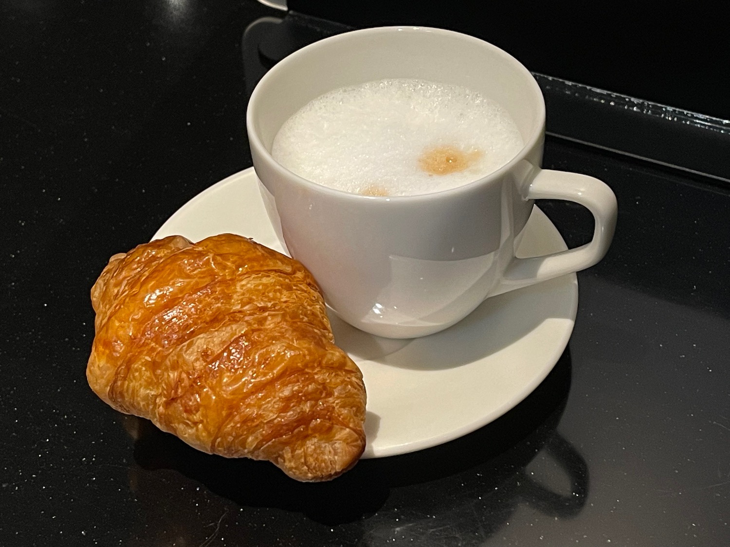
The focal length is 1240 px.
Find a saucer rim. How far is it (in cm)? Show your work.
Location: (464, 427)
Opposite edges: (180, 208), (539, 383)
Size in the image = sqrt((539 - 180)**2 + (383 - 208)**2) = 399 px
Physical size ~ 13.2 cm
Depth = focal length * physical size / size in the image = 1240 * 13.2 / 399 = 41.0 cm
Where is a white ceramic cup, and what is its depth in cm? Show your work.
Location: (416, 231)
Opposite edges: (261, 79), (550, 278)
Size in the image = sqrt((550 - 261)**2 + (278 - 79)**2) = 351 px
Physical size ~ 11.5 cm
Depth = focal length * physical size / size in the image = 1240 * 11.5 / 351 = 40.6 cm
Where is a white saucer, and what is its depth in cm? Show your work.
Location: (436, 361)
Opposite edges: (168, 221), (536, 384)
Size in the image = sqrt((536 - 168)**2 + (384 - 221)**2) = 402 px
Physical size ~ 13.7 cm
Depth = focal length * physical size / size in the image = 1240 * 13.7 / 402 = 42.3 cm
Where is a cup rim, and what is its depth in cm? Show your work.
Location: (395, 198)
Opposite edges: (246, 116), (544, 119)
Size in the image = sqrt((544 - 246)**2 + (119 - 116)**2) = 298 px
Physical size ~ 9.5 cm
Depth = focal length * physical size / size in the image = 1240 * 9.5 / 298 = 39.5 cm
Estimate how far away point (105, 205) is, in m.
0.524
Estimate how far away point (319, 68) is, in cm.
44.4
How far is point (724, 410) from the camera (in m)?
0.434
